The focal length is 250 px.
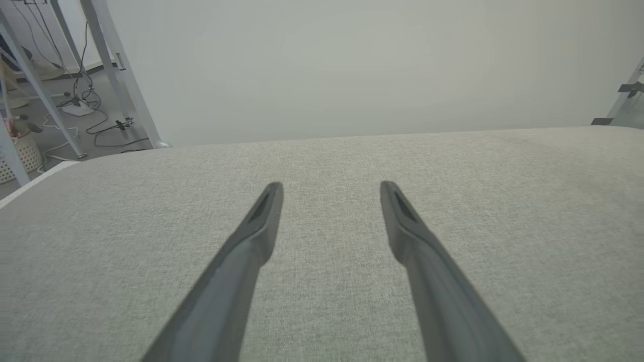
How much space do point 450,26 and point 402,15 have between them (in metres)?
0.103

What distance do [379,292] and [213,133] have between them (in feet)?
1.872

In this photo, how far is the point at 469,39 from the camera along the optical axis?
19.45 inches

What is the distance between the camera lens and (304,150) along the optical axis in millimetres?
343

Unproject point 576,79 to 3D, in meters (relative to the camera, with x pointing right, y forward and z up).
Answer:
(0.603, 0.546, 0.219)

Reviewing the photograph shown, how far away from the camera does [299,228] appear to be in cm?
21.5

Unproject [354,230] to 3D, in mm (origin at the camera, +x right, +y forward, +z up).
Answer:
(29, 213, -50)

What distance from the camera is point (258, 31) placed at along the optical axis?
0.480 meters

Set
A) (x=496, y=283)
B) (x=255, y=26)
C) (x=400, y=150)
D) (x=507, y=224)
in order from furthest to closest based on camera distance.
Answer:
(x=255, y=26)
(x=400, y=150)
(x=507, y=224)
(x=496, y=283)

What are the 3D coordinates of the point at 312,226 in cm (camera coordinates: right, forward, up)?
(-0.8, 21.7, -4.8)

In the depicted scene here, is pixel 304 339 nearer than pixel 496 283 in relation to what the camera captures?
Yes

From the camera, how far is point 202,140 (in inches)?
24.52

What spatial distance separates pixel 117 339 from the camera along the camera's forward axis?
14.7 cm

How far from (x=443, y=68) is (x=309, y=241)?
0.512 metres

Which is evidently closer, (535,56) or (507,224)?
(507,224)

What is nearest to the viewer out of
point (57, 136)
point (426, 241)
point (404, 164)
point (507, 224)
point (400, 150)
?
point (426, 241)

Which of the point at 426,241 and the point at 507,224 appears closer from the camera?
the point at 426,241

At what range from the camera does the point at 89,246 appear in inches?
8.18

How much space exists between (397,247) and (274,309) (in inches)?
4.59

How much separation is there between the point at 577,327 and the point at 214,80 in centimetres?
63.3

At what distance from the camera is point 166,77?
1.731ft

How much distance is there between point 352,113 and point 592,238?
18.31 inches

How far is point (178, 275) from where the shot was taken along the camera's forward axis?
0.183 meters
